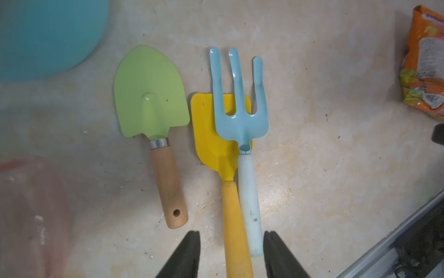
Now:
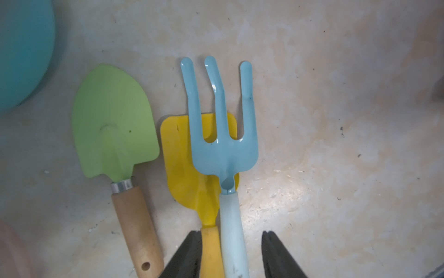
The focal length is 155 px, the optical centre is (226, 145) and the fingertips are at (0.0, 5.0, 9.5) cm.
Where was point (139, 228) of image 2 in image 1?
[171, 180]
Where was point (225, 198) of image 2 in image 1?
[243, 157]
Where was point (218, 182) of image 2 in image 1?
[237, 146]
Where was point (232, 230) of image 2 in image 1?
[249, 183]
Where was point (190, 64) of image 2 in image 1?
[217, 53]
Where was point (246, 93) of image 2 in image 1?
[258, 81]
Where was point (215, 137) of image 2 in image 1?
[234, 112]
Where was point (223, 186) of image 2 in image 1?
[241, 148]
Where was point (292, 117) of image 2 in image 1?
[290, 103]
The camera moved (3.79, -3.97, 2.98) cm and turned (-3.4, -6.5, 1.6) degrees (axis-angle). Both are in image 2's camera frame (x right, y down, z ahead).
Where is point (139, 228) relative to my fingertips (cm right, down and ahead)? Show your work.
Match in image 1: (171, 180)
Lens distortion: small
Corrected for the turn = (171, 180) rotated by (3.4, 6.5, -1.6) degrees = (191, 171)
Parallax in y = 171 - 228 = -57 px
Pixels from centre = 171 - 145 = 26 px
Depth = (focal length · move down - pixels from centre · move ahead) / parallax = (155 · (-3.97) - 26 · 2.98) / (-57) = (-615.35 - 77.48) / (-57) = -692.83 / (-57) = 12.2 cm
Right of the camera ≈ -6.9 cm
Down from the camera ≈ 6.0 cm
From the fingertips = (right, down, depth) - fingertips = (-6.9, 6.0, 12.2) - (0.0, 5.0, 9.5) = (-6.9, 1.0, 2.7) cm
Between the fingers? no
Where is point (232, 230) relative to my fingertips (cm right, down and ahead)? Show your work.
Match in image 1: (249, 183)
Lens distortion: small
Corrected for the turn = (249, 183) rotated by (3.4, 6.5, -1.6) degrees = (268, 173)
Parallax in y = 173 - 230 = -57 px
Pixels from centre = 173 - 145 = 28 px
Depth = (focal length · move down - pixels from centre · move ahead) / parallax = (155 · (-3.97) - 28 · 2.98) / (-57) = (-615.35 - 83.44) / (-57) = -698.79 / (-57) = 12.3 cm
Right of the camera ≈ 0.5 cm
Down from the camera ≈ 6.3 cm
From the fingertips = (right, down, depth) - fingertips = (0.5, 6.3, 12.3) - (0.0, 5.0, 9.5) = (0.5, 1.3, 2.8) cm
Between the fingers? no
